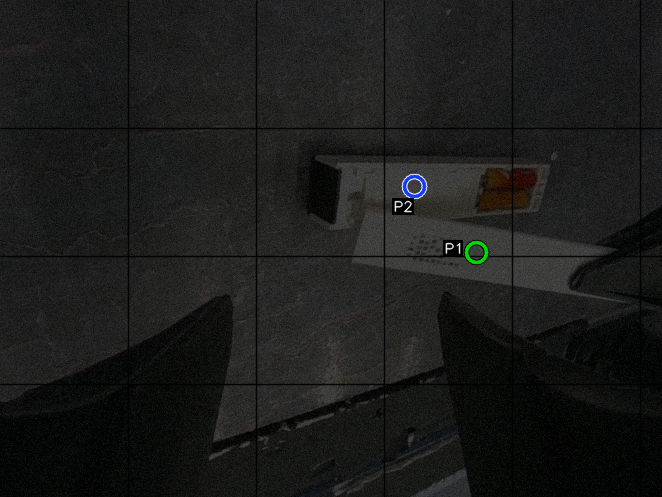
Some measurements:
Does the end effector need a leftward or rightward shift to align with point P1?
Right

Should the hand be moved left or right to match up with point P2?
Right

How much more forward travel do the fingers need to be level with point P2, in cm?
Approx. 7.4 cm

